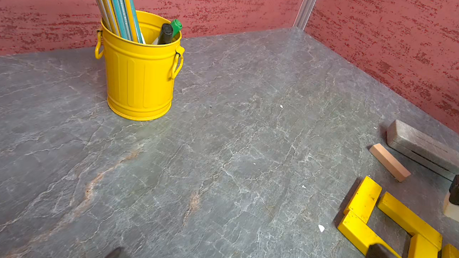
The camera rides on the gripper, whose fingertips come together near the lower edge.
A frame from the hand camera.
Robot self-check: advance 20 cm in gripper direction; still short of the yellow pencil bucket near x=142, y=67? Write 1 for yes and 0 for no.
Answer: 1
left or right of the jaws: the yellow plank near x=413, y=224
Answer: Right.
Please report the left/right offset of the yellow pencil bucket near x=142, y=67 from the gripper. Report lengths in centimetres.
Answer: 13.3 cm to the left.
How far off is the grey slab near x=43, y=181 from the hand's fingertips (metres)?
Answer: About 0.272 m.
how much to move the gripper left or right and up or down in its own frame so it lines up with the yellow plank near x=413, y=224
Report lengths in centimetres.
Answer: 24.8 cm to the right, 20.5 cm down.
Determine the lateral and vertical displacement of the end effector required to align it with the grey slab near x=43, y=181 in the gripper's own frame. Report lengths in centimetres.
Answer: 21.9 cm to the left, 8.1 cm down.
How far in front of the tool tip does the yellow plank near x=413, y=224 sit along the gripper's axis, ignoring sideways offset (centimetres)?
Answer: About 19.3 cm.
